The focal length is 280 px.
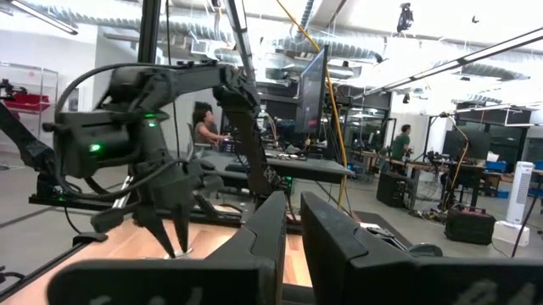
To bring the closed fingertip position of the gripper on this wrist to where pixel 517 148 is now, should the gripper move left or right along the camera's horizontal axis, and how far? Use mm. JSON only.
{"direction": "right", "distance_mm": 4252}

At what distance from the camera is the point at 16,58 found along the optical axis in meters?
4.15

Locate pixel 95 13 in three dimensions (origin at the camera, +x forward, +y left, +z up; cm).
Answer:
(395.1, 253.4, 204.5)

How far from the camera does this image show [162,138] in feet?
1.28

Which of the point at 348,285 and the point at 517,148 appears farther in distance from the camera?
the point at 517,148

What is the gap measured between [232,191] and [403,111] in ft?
15.63

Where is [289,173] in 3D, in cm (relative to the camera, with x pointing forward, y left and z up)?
(122.6, -8.7, -8.7)

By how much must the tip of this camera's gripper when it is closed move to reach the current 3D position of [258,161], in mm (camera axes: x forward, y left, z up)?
(590, 40, -1)

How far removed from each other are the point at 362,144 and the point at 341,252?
5.39 meters

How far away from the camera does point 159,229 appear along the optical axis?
0.39 m

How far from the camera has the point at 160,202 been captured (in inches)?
14.12

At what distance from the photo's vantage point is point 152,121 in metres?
0.37

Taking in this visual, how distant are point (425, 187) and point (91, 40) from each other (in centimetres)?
580.1

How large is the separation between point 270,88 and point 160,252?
15.480 ft

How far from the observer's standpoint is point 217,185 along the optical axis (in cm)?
43.5

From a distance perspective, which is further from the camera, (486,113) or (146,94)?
(486,113)

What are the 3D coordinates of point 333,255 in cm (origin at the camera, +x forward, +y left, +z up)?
(7.1, -1.6, -2.6)

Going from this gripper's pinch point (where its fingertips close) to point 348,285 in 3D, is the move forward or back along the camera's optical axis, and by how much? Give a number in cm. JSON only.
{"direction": "back", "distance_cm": 4.8}

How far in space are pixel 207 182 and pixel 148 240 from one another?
29.9cm

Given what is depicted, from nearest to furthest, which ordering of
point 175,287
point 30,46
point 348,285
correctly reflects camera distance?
1. point 175,287
2. point 348,285
3. point 30,46

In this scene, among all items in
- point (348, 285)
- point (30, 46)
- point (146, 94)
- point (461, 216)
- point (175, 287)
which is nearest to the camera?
point (175, 287)

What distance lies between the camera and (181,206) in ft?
1.23

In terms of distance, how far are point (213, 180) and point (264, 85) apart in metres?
4.81

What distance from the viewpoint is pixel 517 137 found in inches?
185.33

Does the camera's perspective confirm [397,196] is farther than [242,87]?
Yes

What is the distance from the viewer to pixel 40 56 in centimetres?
422.6

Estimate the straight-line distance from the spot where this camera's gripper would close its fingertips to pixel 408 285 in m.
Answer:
0.07
